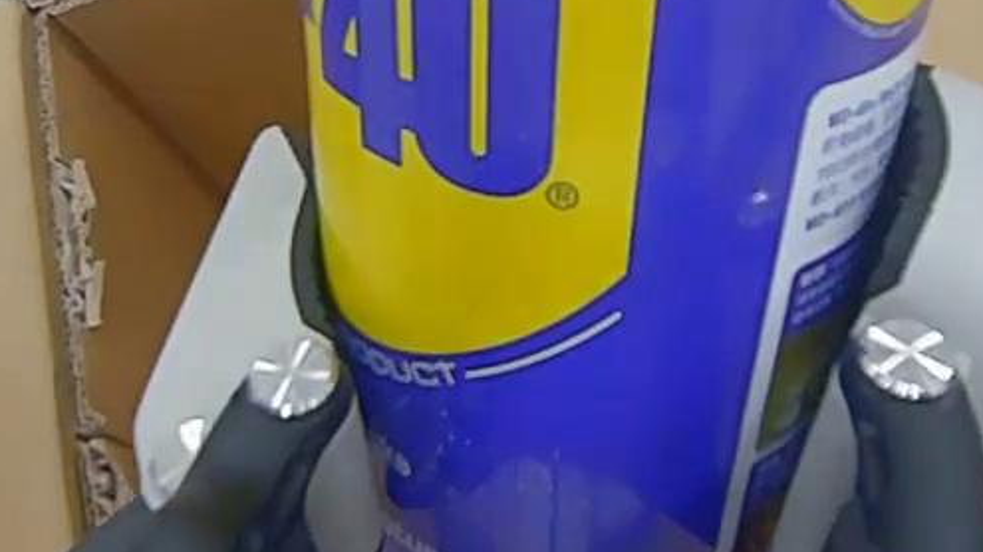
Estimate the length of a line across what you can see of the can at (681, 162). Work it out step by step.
Real span ≈ 5.6 cm
Edge pixels: (312, 162), (886, 162)
Span in the image = 886 − 312 = 574 px
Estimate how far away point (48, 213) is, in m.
0.261
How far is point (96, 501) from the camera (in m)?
0.225
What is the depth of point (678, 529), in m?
0.099
